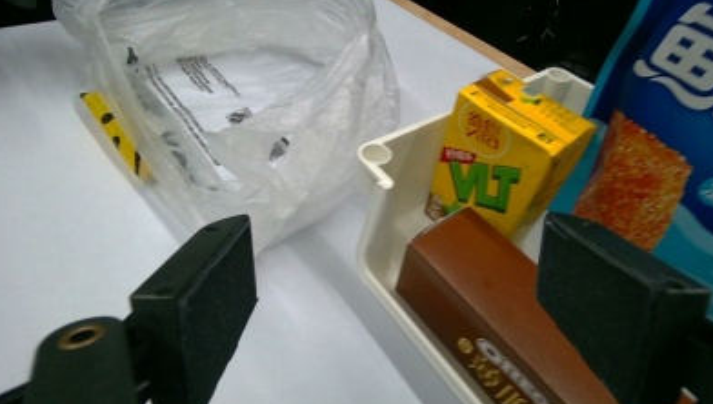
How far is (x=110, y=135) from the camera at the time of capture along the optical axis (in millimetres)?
310

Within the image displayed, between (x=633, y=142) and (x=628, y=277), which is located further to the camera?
(x=633, y=142)

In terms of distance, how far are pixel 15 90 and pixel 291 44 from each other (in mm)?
258

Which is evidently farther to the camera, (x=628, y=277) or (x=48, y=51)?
(x=48, y=51)

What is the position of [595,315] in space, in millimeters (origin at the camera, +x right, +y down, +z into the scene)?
(46, 22, 74)

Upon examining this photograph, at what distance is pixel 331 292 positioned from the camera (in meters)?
0.25

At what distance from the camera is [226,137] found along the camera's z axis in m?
0.23

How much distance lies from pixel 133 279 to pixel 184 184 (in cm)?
6.7

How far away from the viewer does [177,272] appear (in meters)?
0.07

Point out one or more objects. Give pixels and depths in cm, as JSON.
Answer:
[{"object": "brown box", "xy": [488, 306], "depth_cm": 18.8}, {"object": "yellow carton", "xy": [510, 142], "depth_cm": 20.6}, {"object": "white tray", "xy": [386, 230], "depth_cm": 22.8}]

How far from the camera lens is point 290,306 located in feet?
0.80

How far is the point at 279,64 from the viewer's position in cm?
42.3

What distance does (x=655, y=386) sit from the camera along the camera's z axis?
6.4cm

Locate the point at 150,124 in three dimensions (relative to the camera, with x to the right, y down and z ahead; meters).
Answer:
(-0.149, -0.056, 0.288)

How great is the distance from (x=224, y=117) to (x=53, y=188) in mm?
140

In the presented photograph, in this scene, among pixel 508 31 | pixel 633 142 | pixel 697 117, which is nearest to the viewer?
pixel 697 117

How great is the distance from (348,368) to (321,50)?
319 millimetres

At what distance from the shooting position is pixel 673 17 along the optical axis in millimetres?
187
